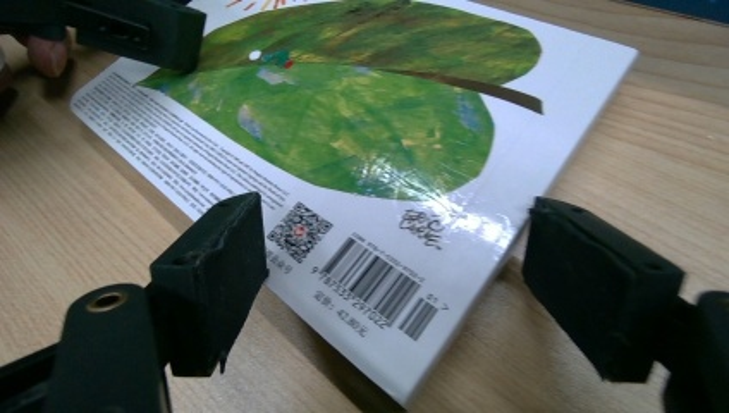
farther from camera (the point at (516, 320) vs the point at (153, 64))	The point at (153, 64).
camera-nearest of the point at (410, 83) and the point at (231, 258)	The point at (231, 258).
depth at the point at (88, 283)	0.129 metres.
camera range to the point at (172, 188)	0.136 metres.
